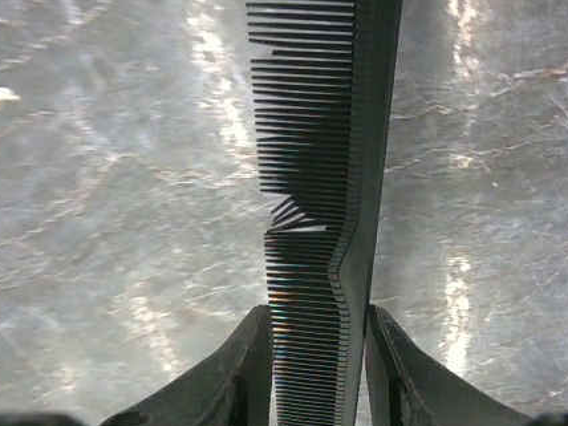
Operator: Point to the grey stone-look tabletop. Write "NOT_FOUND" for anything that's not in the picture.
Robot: (65,124)
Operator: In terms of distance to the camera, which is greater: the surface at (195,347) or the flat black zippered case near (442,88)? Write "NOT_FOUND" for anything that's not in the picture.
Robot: NOT_FOUND
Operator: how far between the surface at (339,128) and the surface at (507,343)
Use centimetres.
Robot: 14.5 centimeters.
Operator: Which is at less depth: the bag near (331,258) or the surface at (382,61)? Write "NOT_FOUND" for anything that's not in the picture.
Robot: NOT_FOUND
